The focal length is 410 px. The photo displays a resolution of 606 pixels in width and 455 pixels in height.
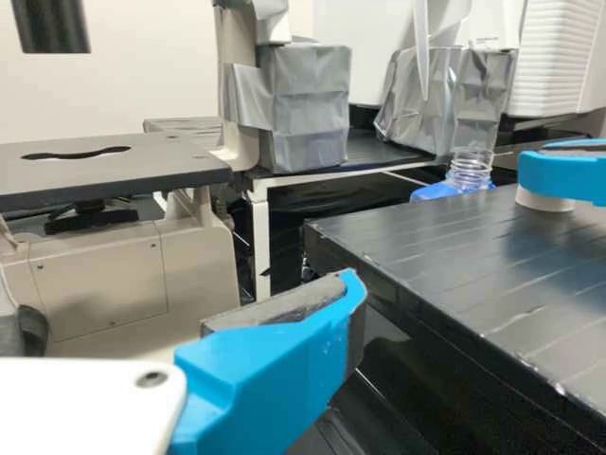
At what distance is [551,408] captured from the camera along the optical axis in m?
0.139

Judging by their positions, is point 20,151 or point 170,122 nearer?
point 20,151

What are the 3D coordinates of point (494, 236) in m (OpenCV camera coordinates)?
(0.119, 0.005, 0.258)

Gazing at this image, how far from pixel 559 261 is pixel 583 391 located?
109mm

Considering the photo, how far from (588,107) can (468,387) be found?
54.2 centimetres

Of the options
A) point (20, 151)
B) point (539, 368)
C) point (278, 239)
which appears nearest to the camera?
point (539, 368)

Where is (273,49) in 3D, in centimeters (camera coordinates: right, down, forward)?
(-2.4, -14.6, 34.0)

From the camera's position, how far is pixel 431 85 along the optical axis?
448mm

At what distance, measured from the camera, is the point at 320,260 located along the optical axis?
265 millimetres

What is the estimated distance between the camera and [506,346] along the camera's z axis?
15.5 centimetres

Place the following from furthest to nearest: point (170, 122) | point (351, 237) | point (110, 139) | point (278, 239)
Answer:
point (170, 122)
point (278, 239)
point (110, 139)
point (351, 237)

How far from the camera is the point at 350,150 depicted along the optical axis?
1.654 ft

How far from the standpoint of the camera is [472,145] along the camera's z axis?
1.539 feet

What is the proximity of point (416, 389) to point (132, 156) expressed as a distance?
27.6 cm

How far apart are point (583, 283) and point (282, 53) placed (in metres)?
0.270

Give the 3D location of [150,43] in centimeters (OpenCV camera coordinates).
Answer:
(-32.6, -39.5, 89.1)

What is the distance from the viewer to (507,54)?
0.442 meters

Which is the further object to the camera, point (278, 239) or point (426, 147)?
point (278, 239)

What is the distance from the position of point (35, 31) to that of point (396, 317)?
301mm

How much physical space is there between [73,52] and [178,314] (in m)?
0.220

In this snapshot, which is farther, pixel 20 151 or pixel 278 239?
pixel 278 239

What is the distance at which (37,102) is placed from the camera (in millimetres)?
847

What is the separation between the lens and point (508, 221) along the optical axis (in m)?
0.284
